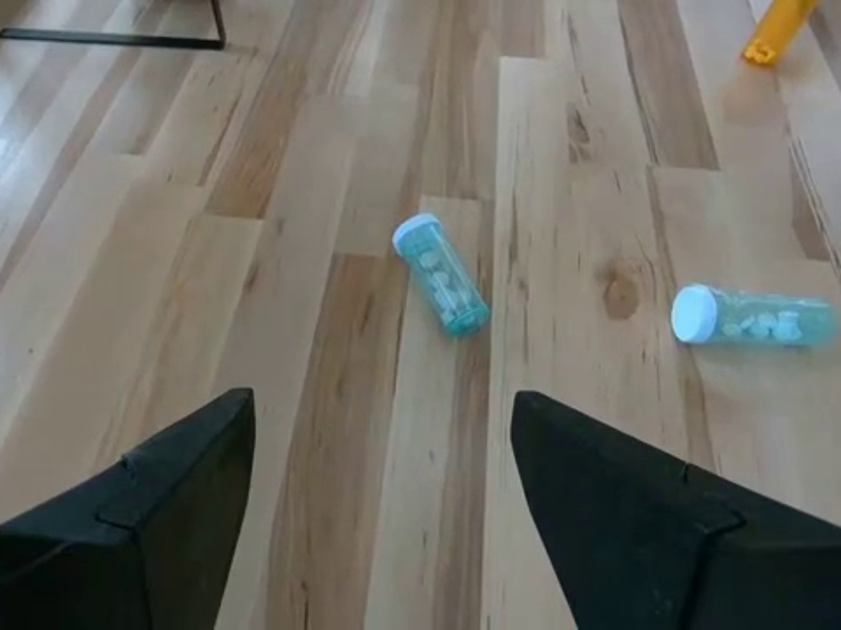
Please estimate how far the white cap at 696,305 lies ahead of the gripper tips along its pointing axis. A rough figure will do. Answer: Roughly 156 millimetres.
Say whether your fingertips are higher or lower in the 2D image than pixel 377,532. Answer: In the 2D image, the fingertips appear higher than pixel 377,532.
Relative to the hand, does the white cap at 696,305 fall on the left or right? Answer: Confirmed: right.
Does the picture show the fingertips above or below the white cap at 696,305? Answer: The fingertips appear below the white cap at 696,305 in the picture.
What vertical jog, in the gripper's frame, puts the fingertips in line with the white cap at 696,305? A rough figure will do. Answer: You'd move 29 millimetres down.
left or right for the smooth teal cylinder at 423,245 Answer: Right, no doubt.
